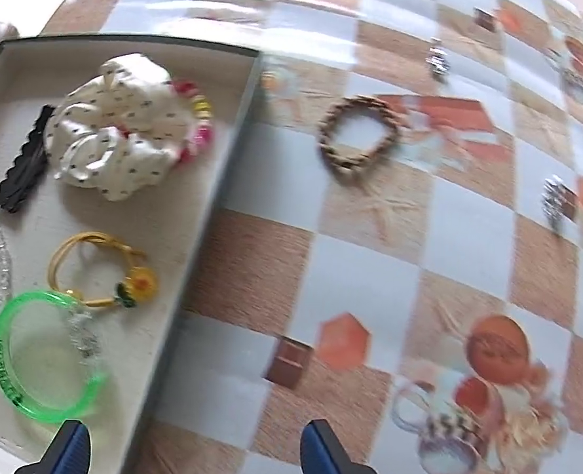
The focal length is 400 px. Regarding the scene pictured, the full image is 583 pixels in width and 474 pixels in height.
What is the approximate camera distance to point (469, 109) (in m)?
0.27

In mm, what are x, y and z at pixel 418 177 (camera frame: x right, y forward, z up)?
(83, 252, 41)

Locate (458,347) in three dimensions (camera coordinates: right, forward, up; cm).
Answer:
(10.3, 22.1, -5.9)

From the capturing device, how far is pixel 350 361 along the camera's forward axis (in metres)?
0.21

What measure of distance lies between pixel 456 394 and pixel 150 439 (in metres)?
0.18

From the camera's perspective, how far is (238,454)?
19.4 cm

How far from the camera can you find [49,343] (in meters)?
0.20

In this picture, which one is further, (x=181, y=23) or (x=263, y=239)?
(x=181, y=23)

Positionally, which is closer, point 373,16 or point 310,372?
point 310,372

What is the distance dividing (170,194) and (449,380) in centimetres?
19.8

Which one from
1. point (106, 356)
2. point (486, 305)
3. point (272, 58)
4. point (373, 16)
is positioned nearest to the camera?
point (106, 356)

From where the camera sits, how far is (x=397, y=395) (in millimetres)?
211

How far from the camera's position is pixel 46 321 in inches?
8.02

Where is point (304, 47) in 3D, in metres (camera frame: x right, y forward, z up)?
(0.017, 0.279, 0.142)

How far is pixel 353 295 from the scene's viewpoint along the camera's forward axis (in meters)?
0.23

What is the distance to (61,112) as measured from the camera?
21.8 centimetres

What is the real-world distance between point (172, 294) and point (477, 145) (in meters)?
0.23

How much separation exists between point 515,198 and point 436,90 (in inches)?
3.69

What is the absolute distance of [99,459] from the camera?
0.18 metres

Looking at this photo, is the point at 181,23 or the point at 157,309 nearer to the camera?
the point at 157,309

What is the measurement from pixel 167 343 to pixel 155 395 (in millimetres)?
32

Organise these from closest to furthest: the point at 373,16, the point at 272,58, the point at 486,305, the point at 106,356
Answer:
the point at 106,356 < the point at 486,305 < the point at 272,58 < the point at 373,16

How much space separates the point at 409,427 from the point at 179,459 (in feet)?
0.44
